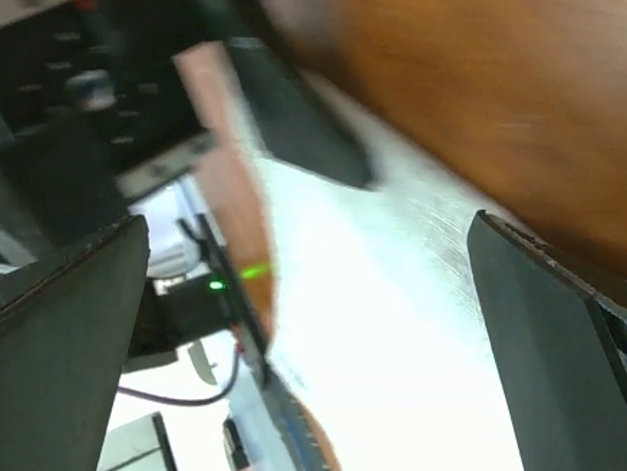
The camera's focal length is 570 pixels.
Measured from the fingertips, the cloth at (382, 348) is 12.9 centimeters away.
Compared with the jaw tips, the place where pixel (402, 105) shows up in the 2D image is higher.
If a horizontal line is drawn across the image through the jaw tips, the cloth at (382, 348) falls below it.
